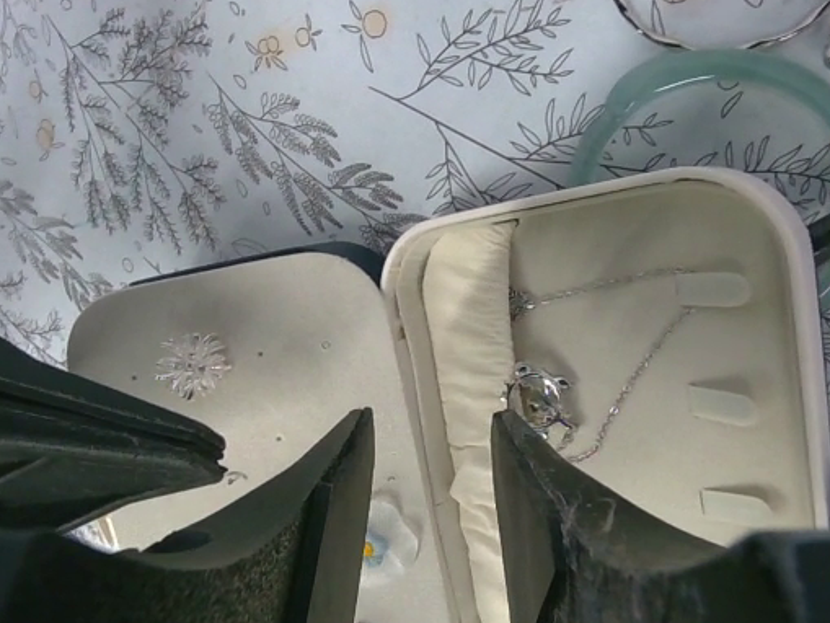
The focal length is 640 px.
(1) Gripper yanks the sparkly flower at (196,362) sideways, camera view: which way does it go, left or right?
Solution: right
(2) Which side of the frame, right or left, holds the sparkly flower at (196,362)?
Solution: left
